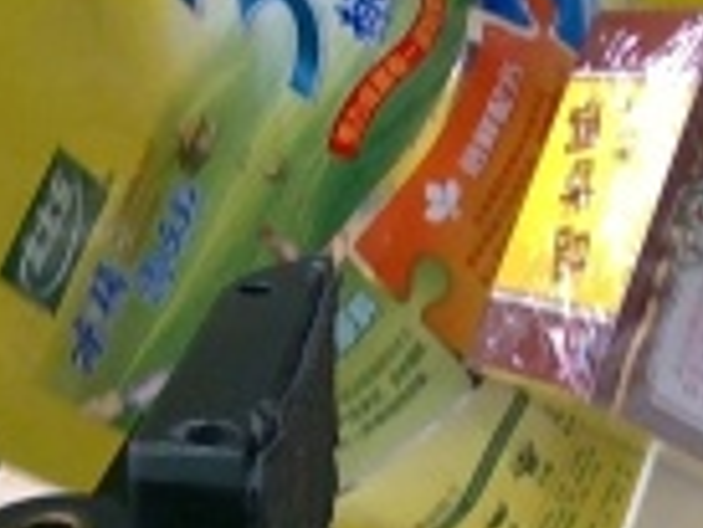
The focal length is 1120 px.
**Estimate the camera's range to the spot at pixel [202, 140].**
0.150 m from the camera.

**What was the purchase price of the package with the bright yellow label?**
The photo cannot tell.

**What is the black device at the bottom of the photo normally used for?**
Grasping and holding objects.

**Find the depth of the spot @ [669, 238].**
Estimated at 0.149 m.

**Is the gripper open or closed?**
It appears closed.

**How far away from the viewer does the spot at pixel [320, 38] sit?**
It's 0.156 m away.

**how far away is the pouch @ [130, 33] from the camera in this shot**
It's roughly 0.141 m from the lens.

